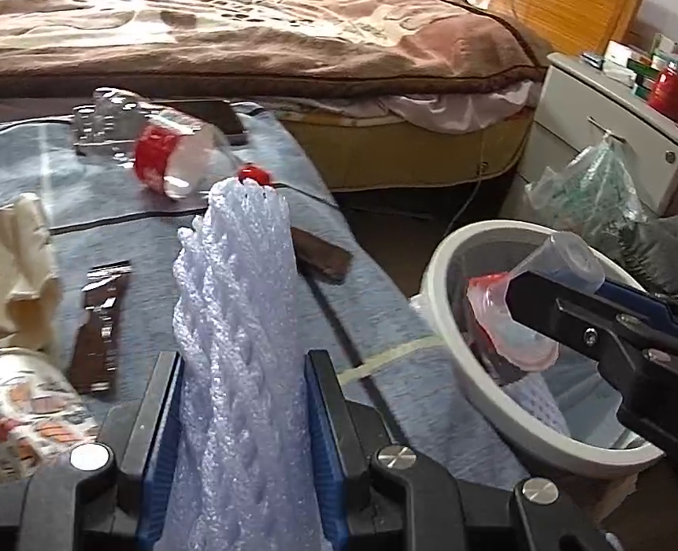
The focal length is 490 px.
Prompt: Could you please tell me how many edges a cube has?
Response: A cube has twelve edges.

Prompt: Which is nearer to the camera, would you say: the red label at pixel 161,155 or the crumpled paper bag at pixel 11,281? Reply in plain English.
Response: Pretty sure it's the crumpled paper bag.

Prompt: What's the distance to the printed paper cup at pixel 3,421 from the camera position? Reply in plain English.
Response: I'd estimate 0.147 m.

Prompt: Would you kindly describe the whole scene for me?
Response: Black grippers are working in a bedroom, with one holding a pale foam net and another holding a clear plastic cup over a white-rimmed bin. A clear bottle, dark wrappers and other litter lie on a blue-grey fabric surface. A bed with a brown patterned cover and a pale cabinet with drawers stand behind.

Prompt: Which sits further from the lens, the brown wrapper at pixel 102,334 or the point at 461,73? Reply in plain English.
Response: I think the point at 461,73.

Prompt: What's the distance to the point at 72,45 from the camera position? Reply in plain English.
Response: 0.728 m.

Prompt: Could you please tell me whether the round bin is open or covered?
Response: Open

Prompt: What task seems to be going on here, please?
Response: Clearing up rubbish

